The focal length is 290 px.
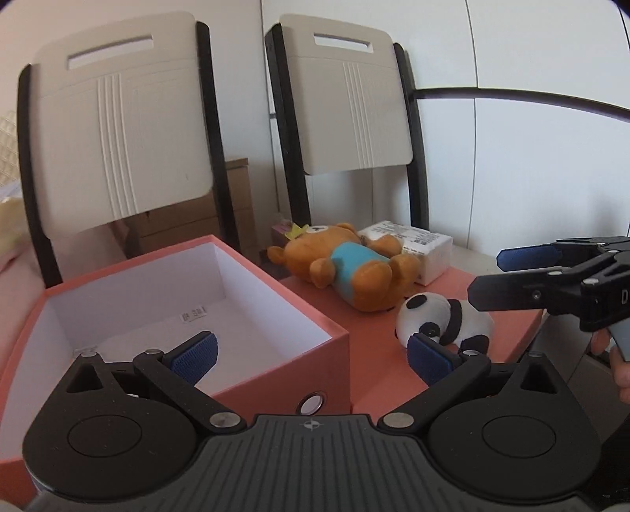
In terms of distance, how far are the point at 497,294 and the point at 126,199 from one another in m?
0.447

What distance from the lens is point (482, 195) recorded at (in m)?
0.526

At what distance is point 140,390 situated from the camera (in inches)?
3.16

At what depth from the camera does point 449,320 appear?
247 millimetres

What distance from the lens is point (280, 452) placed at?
0.050m

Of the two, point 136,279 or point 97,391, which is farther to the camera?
point 136,279

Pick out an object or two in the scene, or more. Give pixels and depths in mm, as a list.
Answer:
- pink lid (378, 355): 280 mm
- box (236, 315): 424 mm

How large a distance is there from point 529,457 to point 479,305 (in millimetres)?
105

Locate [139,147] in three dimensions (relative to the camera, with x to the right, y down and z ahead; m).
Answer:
(-0.252, -0.172, 0.353)

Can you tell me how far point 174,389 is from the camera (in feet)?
0.231

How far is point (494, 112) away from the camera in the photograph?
0.434 meters

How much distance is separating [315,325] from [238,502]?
0.575ft

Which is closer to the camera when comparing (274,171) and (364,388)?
(364,388)

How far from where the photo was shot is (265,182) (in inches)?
54.26

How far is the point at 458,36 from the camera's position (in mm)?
420

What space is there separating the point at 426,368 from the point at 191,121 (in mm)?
438

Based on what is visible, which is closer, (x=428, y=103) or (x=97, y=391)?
(x=97, y=391)

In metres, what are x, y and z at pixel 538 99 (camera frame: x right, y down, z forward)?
(0.408, -0.298, 0.345)
